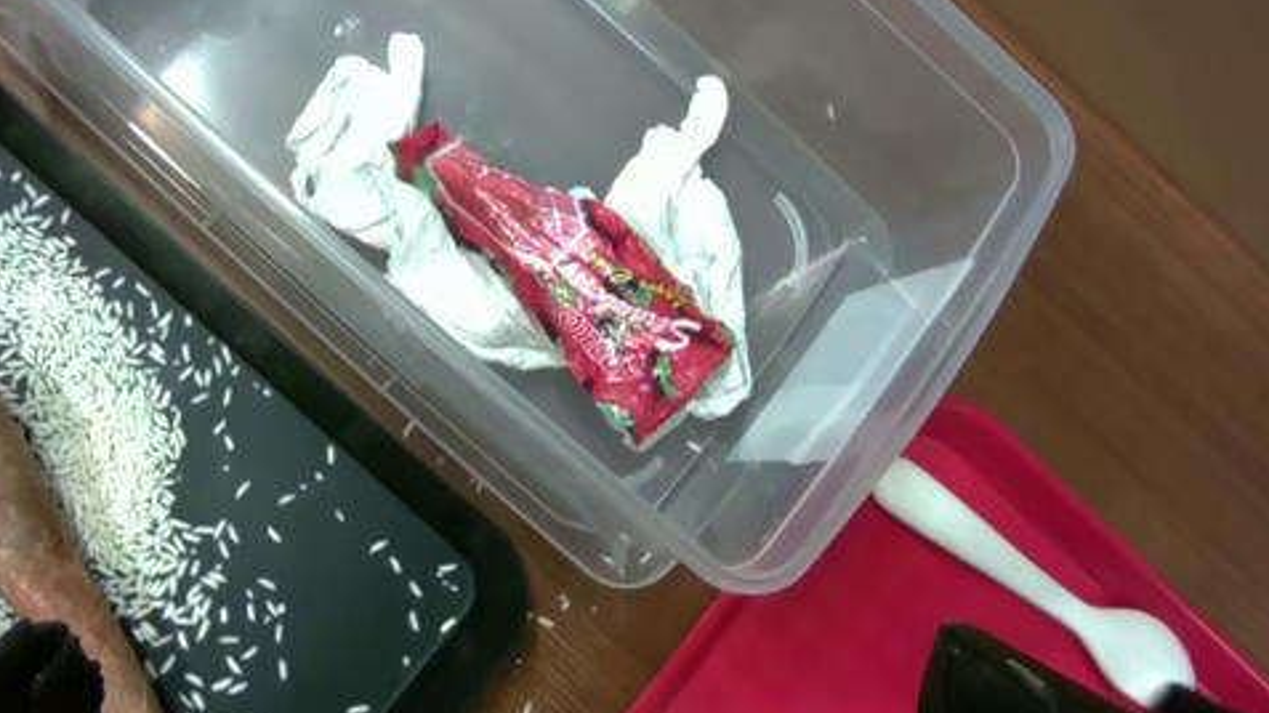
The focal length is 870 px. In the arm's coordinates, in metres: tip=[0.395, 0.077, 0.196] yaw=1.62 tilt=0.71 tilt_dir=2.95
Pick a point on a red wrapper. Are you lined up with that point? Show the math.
Red wrapper: at (575, 283)
Spot straight below the gripper: (381, 604)
Error right in the image ≈ 0.060 m
Error up in the image ≈ 0.108 m
Image right, in the arm's axes = (cos(yaw), sin(yaw)) = (cos(1.62), sin(1.62)) = (-0.049, 0.999)
Image up, in the arm's axes = (-sin(yaw), cos(yaw)) = (-0.999, -0.049)
Move = error right × image right + error up × image up = 0.060 × (-0.049, 0.999) + 0.108 × (-0.999, -0.049) = (-0.111, 0.055) m
Goal = tip + move = (0.395, 0.077) + (-0.111, 0.055) = (0.284, 0.132) m
Distance to move = √((-0.111)² + 0.055²) = 0.124 m
Lined up (within 0.02 m)? 0.124 ≥ 0.02, so no
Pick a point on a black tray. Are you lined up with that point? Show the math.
Black tray: at (405, 578)
Spot straight below the gripper: (381, 604)
Error right in the image ≈ 0.007 m
Error up in the image ≈ 0.009 m
Image right, in the arm's axes = (cos(yaw), sin(yaw)) = (cos(1.62), sin(1.62)) = (-0.049, 0.999)
Image up, in the arm's axes = (-sin(yaw), cos(yaw)) = (-0.999, -0.049)
Move = error right × image right + error up × image up = 0.007 × (-0.049, 0.999) + 0.009 × (-0.999, -0.049) = (-0.009, 0.007) m
Goal = tip + move = (0.395, 0.077) + (-0.009, 0.007) = (0.386, 0.084) m
Distance to move = √((-0.009)² + 0.007²) = 0.011 m
Lined up (within 0.02 m)? 0.011 < 0.02, so yes
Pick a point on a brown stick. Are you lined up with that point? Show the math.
Brown stick: at (6, 522)
Spot straight below the gripper: (381, 604)
Error right in the image ≈ -0.111 m
Error up in the image ≈ 0.023 m
Image right, in the arm's axes = (cos(yaw), sin(yaw)) = (cos(1.62), sin(1.62)) = (-0.049, 0.999)
Image up, in the arm's axes = (-sin(yaw), cos(yaw)) = (-0.999, -0.049)
Move = error right × image right + error up × image up = -0.111 × (-0.049, 0.999) + 0.023 × (-0.999, -0.049) = (-0.018, -0.112) m
Goal = tip + move = (0.395, 0.077) + (-0.018, -0.112) = (0.377, -0.035) m
Distance to move = √((-0.018)² + (-0.112)²) = 0.113 m
Lined up (within 0.02 m)? 0.113 ≥ 0.02, so no
